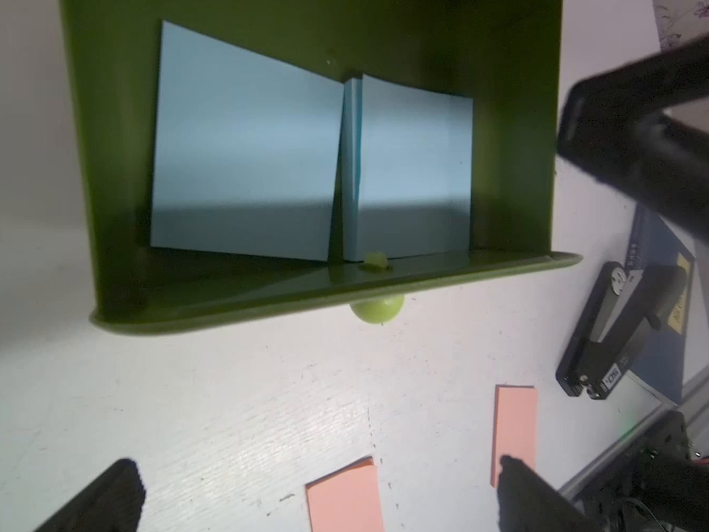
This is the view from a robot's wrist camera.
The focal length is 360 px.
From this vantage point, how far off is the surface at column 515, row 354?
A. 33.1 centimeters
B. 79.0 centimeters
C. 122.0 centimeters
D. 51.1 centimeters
A

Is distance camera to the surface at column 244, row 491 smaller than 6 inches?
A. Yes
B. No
B

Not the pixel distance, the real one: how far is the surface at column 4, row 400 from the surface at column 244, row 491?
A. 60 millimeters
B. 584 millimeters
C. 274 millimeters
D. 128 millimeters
D

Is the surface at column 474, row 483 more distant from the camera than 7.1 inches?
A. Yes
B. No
A

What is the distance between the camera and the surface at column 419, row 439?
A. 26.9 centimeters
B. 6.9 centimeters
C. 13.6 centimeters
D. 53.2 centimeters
A

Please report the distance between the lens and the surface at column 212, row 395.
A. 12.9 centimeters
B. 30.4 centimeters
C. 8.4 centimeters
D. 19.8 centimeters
D

